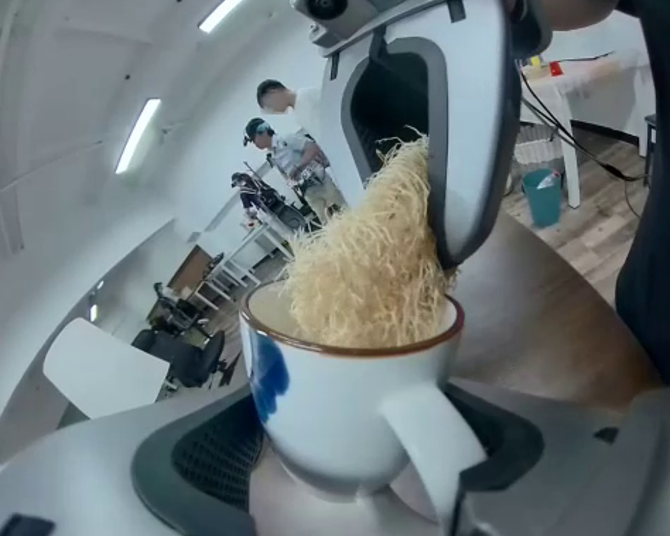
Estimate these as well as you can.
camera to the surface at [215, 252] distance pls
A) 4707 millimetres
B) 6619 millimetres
A

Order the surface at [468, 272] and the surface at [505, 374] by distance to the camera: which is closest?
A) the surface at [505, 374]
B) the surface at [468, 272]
A

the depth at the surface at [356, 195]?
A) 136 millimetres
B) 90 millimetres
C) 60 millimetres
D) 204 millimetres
B

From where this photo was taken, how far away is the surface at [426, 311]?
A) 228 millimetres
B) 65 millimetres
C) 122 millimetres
B

